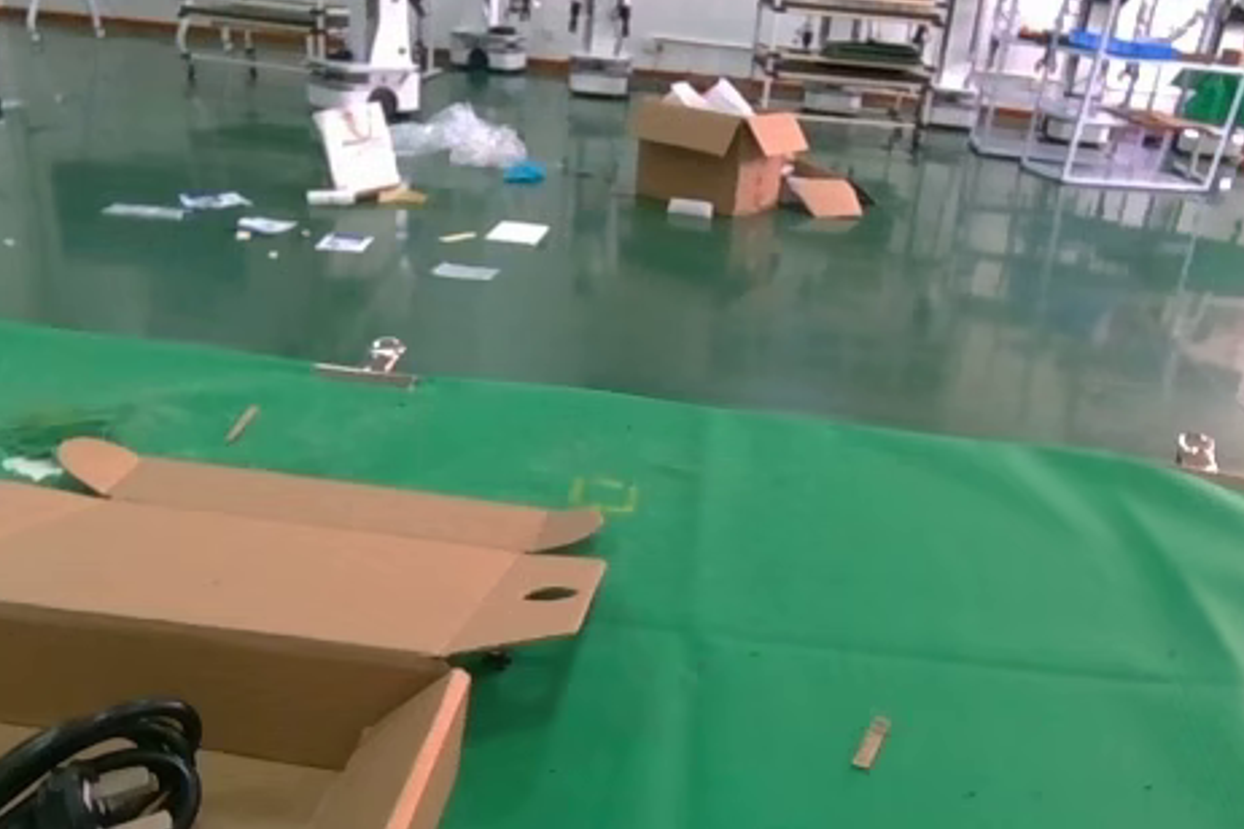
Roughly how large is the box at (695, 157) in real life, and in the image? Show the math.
Physical span ≈ 57.3 cm
Edges: (640, 151), (782, 167)
Apparent span = sqrt((782 - 640)^2 + (167 - 151)^2) = 143 px
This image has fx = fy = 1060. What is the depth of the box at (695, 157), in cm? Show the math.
Depth = focal length * physical span / apparent span = 1060 * 57.3 / 143 = 424.7 cm
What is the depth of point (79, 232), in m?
3.307
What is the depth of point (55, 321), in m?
2.703
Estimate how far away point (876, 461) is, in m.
0.696
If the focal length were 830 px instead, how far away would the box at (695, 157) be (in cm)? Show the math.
Depth = focal length * physical span / apparent span = 830 * 57.3 / 143 = 332.6 cm
